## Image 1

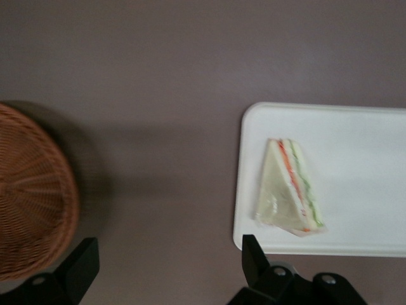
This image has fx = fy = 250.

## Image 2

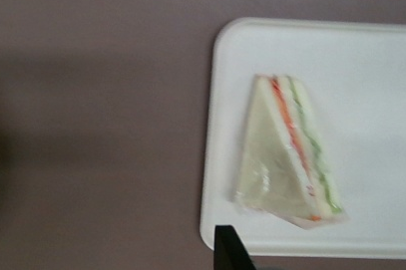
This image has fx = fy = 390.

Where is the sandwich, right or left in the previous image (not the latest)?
right
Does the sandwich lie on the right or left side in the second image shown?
right
